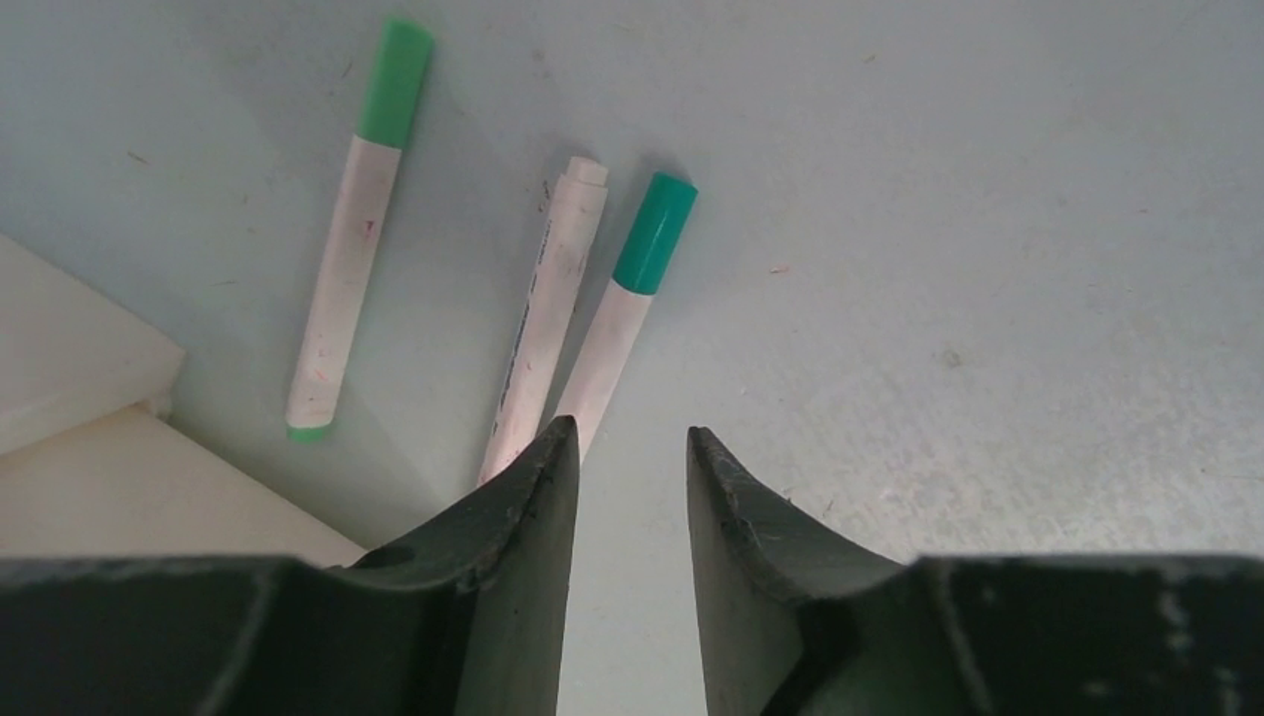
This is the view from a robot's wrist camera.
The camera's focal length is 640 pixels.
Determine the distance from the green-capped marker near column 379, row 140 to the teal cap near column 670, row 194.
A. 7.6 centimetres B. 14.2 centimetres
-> A
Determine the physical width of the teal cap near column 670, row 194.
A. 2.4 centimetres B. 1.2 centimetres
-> B
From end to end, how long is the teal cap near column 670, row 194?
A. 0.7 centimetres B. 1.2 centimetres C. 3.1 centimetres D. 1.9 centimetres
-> C
